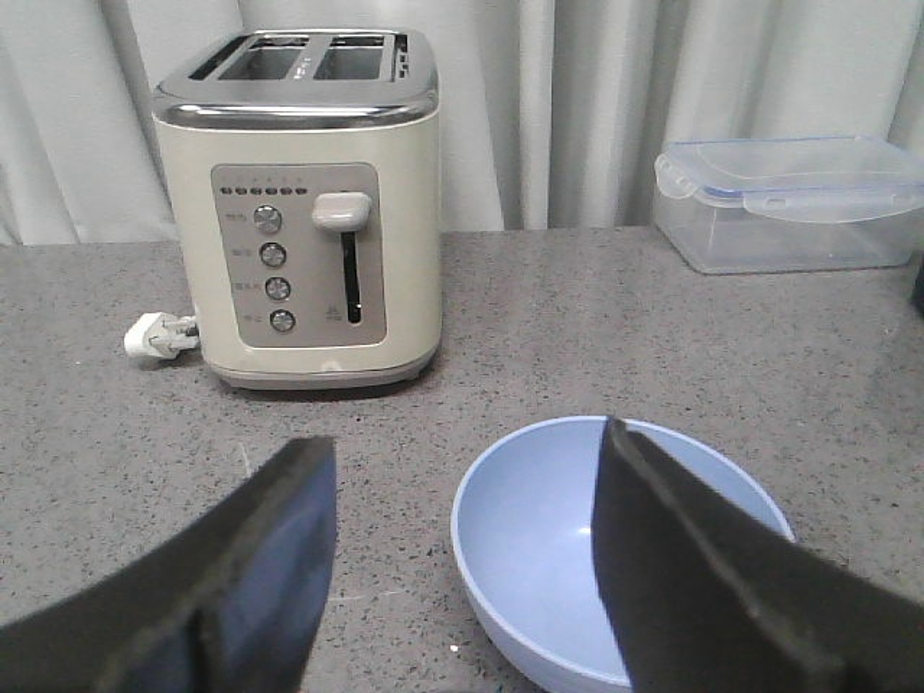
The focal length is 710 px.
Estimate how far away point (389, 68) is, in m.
0.43
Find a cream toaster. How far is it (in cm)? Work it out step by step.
Position in the image: (299, 137)
Endpoints: (175, 211), (438, 206)
Size in the image = sqrt((438 - 175)**2 + (211 - 206)**2) = 263 px
Actual size ~ 13.9 cm
Distance from the camera = focal length * actual size / size in the image = 710 * 13.9 / 263 = 37.5 cm
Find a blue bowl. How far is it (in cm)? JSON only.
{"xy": [524, 497], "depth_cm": 33.3}
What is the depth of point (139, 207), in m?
0.62
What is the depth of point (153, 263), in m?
0.60
